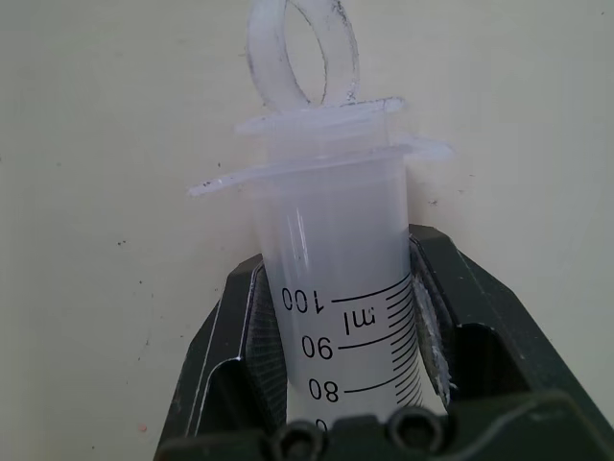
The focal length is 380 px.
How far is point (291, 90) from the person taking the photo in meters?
0.079

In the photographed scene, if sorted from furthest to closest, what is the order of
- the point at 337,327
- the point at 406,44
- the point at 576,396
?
the point at 406,44 > the point at 337,327 > the point at 576,396

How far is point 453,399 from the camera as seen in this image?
0.217 feet

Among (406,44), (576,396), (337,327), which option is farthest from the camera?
(406,44)

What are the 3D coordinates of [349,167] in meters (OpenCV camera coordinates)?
(0.009, -0.012, 0.074)

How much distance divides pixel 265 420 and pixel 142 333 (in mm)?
56

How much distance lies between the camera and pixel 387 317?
79 mm

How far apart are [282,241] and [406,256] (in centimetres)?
2.7

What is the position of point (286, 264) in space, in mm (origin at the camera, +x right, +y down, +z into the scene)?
(-3, 7, 79)

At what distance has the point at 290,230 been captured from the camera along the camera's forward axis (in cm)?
7.7

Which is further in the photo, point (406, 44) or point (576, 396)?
point (406, 44)

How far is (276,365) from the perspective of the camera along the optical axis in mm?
78

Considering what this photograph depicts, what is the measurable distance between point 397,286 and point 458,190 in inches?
1.71

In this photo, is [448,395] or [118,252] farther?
[118,252]

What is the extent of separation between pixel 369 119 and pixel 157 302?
75 mm

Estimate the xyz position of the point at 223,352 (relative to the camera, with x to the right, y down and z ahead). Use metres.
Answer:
(-0.014, 0.021, 0.065)

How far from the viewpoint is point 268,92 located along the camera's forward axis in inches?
3.08

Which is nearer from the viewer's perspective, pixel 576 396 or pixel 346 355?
pixel 576 396

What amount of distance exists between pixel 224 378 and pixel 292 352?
22mm

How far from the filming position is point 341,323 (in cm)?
7.7

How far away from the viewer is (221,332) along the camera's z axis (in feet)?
0.229

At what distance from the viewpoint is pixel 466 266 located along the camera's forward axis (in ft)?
0.237

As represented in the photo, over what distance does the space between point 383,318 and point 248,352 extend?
29 mm
